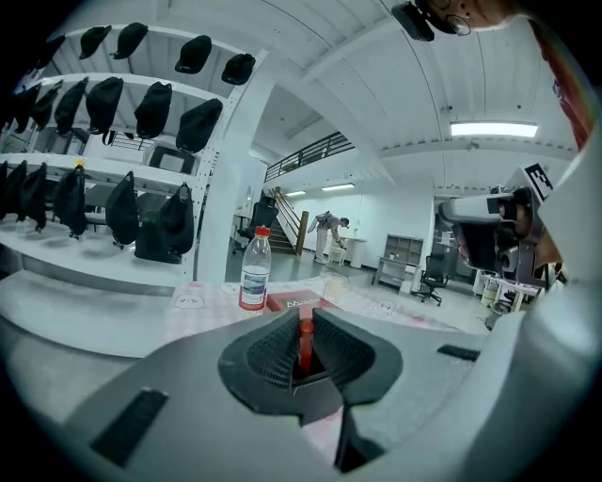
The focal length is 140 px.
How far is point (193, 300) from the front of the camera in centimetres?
31.0

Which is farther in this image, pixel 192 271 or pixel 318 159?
pixel 318 159

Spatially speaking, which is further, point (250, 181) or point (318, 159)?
point (318, 159)

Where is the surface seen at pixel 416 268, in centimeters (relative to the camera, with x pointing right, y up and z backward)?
(241.8, -60.9, -252.5)

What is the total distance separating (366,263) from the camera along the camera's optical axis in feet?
11.995

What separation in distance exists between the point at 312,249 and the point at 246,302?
460.6 centimetres

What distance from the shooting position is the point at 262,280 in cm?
30.6

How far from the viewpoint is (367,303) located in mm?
524

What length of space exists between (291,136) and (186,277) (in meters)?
6.954

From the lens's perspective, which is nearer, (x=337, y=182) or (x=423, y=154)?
(x=423, y=154)

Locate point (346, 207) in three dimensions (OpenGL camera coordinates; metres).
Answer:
(1.378, 1.021, -4.271)

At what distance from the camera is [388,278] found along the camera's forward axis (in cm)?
309.4

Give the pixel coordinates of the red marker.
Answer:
(306, 347)

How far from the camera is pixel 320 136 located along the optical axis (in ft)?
14.295

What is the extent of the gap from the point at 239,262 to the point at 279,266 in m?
0.691

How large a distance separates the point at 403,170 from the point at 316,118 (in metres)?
3.685

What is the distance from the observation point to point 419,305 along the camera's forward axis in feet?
6.822

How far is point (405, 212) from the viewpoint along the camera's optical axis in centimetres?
303.6
